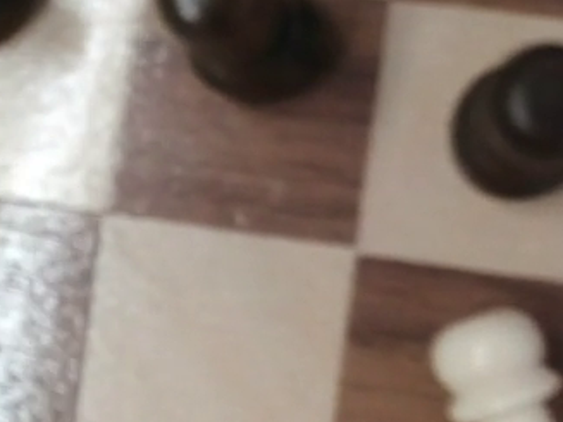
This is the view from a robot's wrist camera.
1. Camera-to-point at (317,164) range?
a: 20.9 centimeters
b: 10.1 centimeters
b
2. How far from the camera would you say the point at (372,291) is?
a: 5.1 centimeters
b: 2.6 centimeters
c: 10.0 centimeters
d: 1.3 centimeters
c
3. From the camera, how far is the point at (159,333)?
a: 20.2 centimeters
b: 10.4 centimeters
b
